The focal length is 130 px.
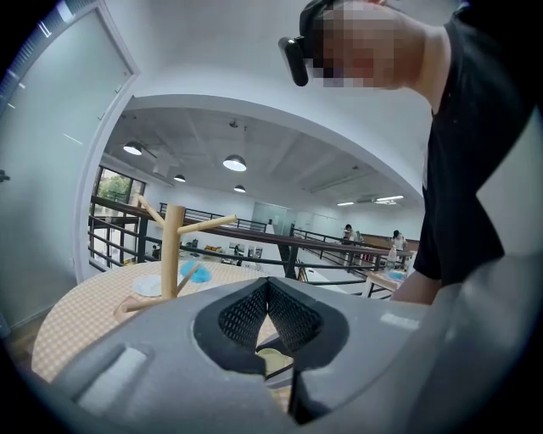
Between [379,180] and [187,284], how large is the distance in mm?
5829

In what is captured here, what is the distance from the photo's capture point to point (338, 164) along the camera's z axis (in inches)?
157.19

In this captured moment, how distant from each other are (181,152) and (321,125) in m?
5.606

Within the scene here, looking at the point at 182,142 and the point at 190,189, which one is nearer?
the point at 182,142

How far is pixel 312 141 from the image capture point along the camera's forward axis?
3.271 meters

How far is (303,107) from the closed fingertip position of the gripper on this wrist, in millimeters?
1598

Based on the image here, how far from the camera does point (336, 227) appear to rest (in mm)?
5743

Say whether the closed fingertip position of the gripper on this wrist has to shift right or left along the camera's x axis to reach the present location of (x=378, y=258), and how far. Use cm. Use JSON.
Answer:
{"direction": "right", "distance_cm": 145.4}

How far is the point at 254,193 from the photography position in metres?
6.080

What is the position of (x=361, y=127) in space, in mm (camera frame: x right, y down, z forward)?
(1234, -1160, 1280)

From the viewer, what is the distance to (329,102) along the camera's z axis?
1.207m

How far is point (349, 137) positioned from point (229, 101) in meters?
1.350

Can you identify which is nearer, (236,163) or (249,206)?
(236,163)

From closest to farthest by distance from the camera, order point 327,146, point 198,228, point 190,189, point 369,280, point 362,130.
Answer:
point 198,228 → point 369,280 → point 362,130 → point 327,146 → point 190,189

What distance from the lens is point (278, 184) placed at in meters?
6.180

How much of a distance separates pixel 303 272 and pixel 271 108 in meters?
5.810

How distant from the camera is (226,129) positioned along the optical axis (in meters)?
3.260

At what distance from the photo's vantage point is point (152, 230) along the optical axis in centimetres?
536.5

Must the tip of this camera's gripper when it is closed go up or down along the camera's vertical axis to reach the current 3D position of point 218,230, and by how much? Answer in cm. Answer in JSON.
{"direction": "down", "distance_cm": 6.7}

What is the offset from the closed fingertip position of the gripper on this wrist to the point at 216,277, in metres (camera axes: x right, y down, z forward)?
(-0.275, 0.276, 0.496)

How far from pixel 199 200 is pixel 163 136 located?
3.304 meters

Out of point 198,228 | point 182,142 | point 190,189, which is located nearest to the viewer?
point 198,228

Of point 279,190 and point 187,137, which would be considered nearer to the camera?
point 187,137

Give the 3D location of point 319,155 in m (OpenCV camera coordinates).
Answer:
(1.698, -1.961, 3.837)

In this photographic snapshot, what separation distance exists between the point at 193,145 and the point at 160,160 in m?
1.309

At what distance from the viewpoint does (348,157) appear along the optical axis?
3431 mm

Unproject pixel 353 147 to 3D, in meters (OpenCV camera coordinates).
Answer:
(1.034, -0.823, 1.276)
